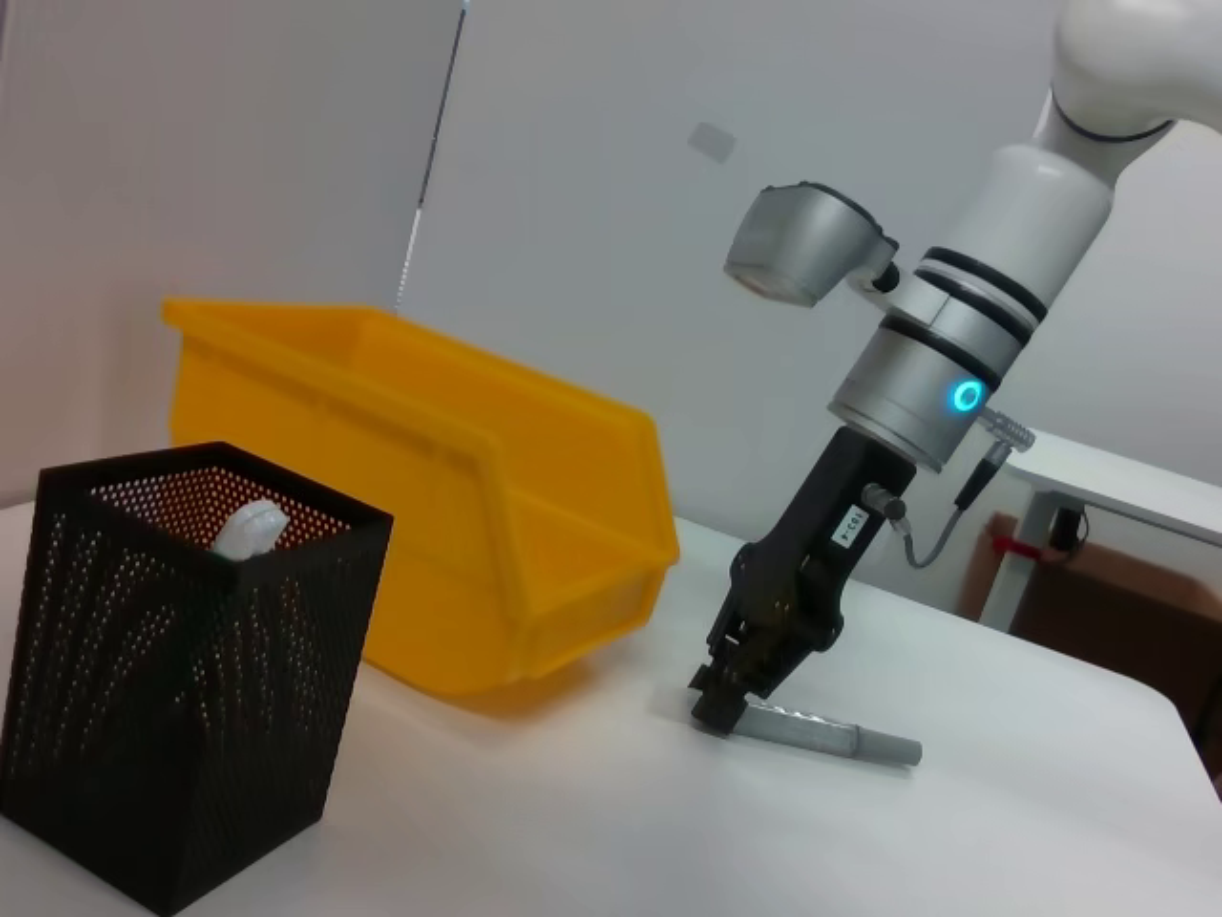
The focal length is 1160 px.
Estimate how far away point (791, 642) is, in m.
0.501
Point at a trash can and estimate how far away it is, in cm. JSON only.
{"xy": [442, 497], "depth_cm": 46.6}
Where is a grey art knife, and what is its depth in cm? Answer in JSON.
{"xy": [842, 736], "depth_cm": 54.5}
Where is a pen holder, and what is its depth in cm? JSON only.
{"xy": [180, 726], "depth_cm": 31.5}
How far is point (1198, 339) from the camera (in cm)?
248.1
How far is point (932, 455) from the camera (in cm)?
48.6
